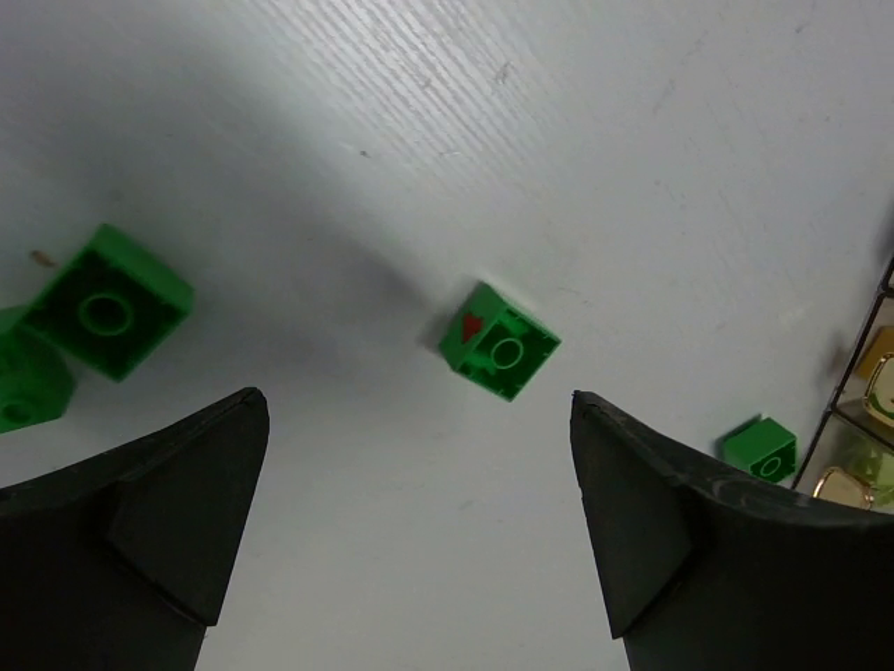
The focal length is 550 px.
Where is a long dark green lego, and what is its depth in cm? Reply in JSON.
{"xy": [116, 301], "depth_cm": 15.5}
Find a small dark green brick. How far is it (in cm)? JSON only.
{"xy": [761, 448], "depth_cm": 29.4}
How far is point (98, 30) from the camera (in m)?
0.141
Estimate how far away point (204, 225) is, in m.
0.172
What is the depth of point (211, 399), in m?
0.201
